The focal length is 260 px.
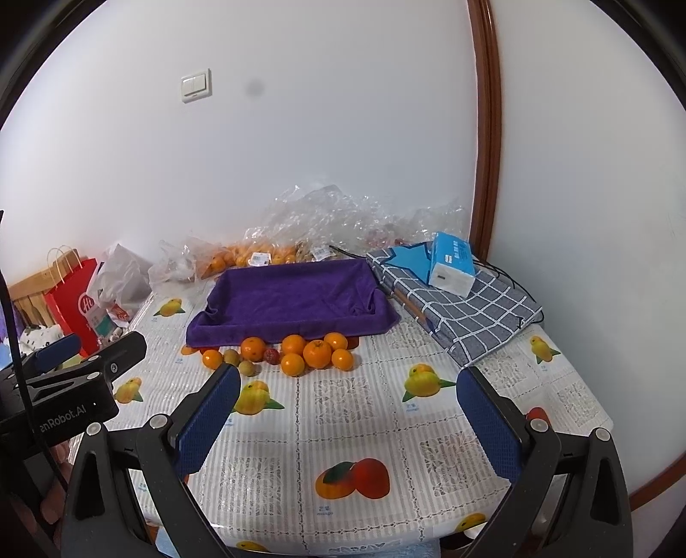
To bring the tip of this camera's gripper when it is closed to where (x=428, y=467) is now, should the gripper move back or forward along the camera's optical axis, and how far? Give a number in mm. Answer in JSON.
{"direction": "forward", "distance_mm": 116}

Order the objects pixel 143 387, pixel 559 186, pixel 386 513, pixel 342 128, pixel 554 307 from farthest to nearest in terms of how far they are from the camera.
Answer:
pixel 342 128, pixel 554 307, pixel 559 186, pixel 143 387, pixel 386 513

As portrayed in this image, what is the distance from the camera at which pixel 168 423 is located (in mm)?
63

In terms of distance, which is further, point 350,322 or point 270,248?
point 270,248

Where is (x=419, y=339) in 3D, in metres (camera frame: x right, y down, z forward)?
(0.119, 0.078, 0.425)

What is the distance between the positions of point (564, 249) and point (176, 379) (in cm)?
81.2

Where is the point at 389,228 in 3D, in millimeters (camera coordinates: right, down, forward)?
(108, -168, 676)

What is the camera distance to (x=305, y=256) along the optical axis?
0.631m

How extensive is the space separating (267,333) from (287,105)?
55.0cm

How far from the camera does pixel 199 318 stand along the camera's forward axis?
42.3cm

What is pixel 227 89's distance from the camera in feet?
1.571

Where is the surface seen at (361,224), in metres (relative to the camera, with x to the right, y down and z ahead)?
(0.035, -0.179, 0.680)

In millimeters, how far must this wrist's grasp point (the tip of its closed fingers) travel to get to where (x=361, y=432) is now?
212

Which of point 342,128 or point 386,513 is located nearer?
point 386,513

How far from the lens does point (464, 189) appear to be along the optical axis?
0.698m

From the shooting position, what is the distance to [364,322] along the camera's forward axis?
42.5cm

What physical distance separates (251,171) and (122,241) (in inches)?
20.92

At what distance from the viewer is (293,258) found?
63.7 cm

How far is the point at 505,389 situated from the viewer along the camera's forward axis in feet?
1.047

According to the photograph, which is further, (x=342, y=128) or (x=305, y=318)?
(x=342, y=128)

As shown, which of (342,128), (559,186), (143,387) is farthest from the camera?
(342,128)

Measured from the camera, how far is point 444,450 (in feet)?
0.855

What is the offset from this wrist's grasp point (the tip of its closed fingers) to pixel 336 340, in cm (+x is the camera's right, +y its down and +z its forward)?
(-1.9, 3.6, 26.8)

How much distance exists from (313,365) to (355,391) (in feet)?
0.235

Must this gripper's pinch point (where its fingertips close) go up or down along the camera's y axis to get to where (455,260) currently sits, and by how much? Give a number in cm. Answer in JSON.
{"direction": "up", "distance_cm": 9.8}

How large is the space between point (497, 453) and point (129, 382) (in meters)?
0.522

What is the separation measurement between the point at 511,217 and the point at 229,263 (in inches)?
30.84
